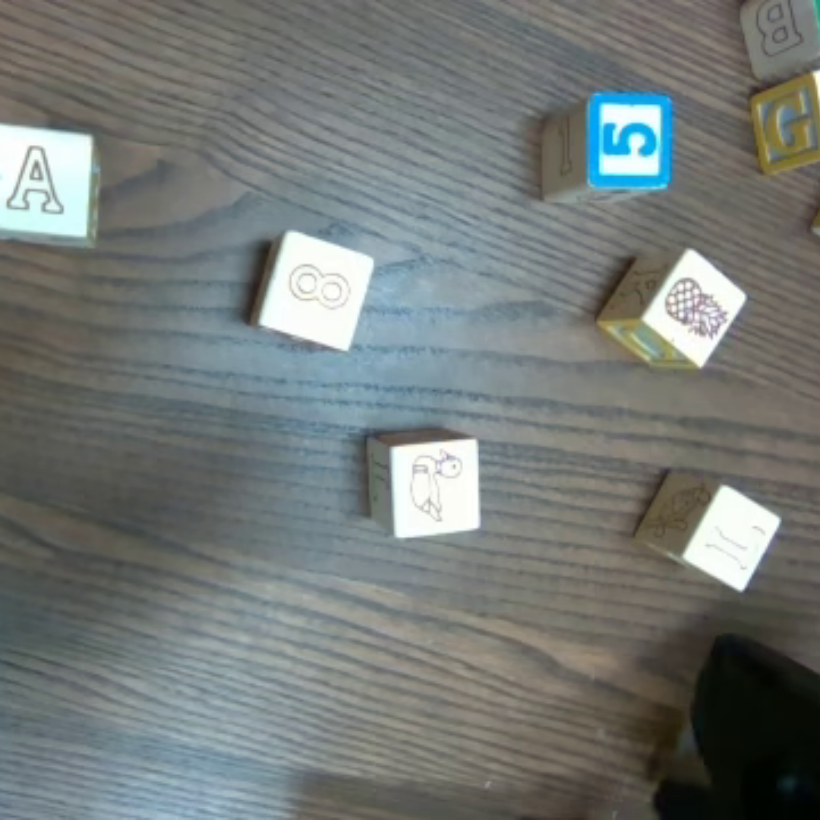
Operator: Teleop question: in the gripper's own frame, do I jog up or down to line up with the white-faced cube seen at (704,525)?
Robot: You'd move down.
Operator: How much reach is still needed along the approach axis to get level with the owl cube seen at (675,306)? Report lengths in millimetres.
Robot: The owl cube seen at (675,306): 170 millimetres.
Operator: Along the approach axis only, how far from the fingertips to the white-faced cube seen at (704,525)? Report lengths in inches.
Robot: Still 5.7 inches.
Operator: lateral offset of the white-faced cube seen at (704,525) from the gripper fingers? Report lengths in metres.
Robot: From here, 0.141 metres to the right.
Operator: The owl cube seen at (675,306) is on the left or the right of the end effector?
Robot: I'd say right.
